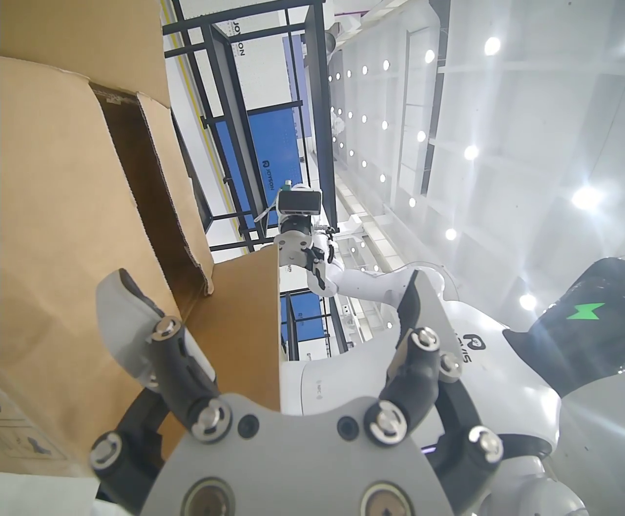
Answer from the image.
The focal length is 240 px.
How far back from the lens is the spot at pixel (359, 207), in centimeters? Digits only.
674.2
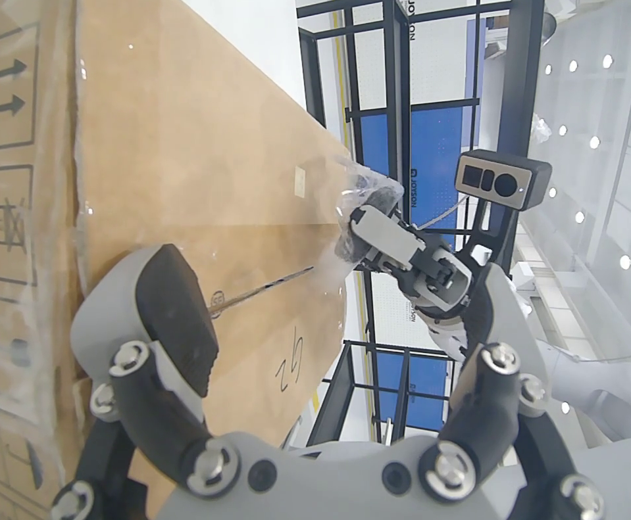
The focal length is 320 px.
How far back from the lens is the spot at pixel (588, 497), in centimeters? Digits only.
5.6
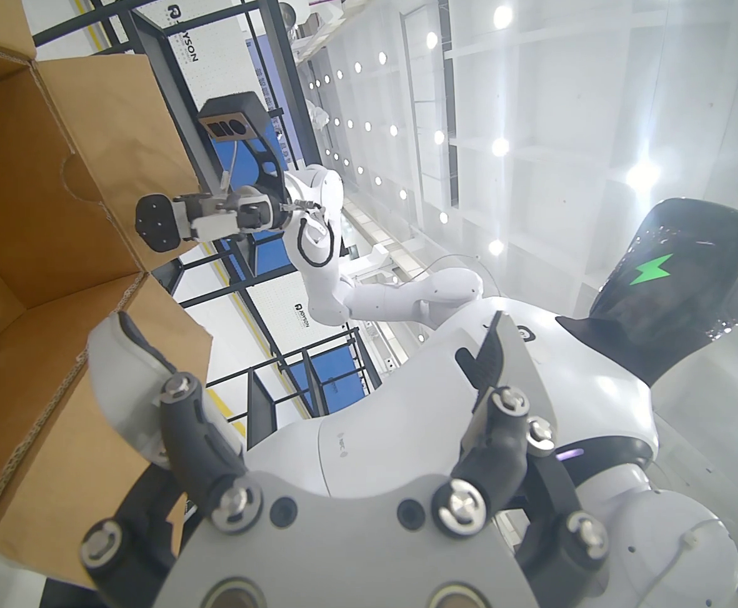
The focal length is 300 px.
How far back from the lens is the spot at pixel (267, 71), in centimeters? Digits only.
231.4
